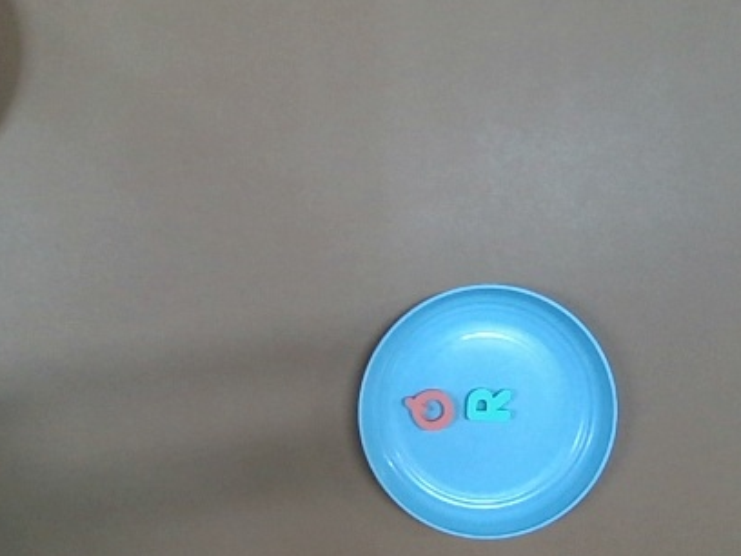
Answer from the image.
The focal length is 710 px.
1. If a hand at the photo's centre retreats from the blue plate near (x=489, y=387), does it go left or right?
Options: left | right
left
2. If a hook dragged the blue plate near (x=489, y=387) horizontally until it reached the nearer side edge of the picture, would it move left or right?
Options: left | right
right
